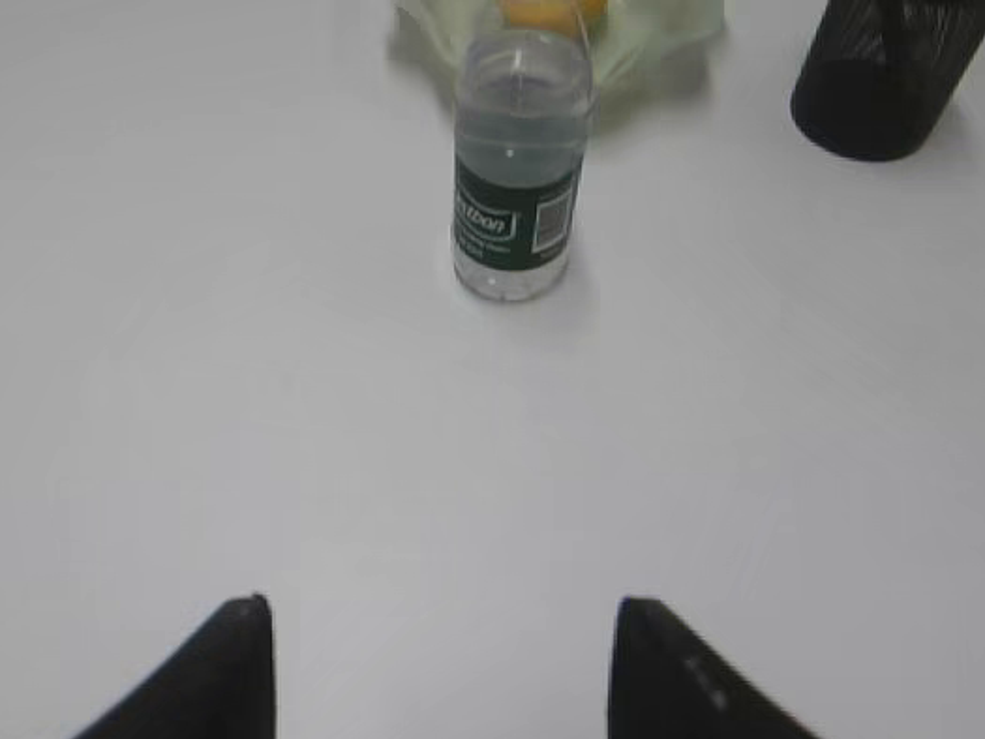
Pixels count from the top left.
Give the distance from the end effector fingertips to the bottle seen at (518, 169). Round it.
30 cm.
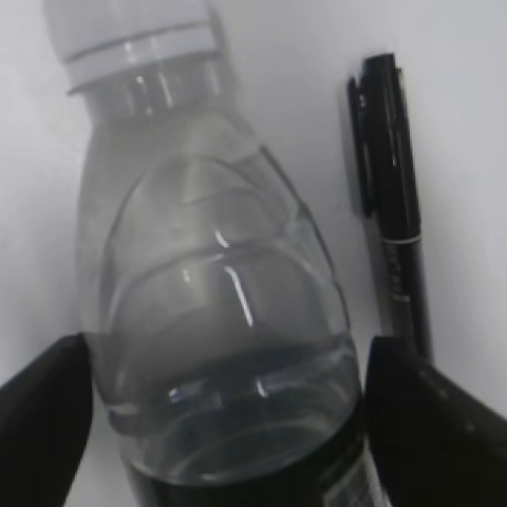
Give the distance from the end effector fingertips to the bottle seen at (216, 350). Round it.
2 cm.
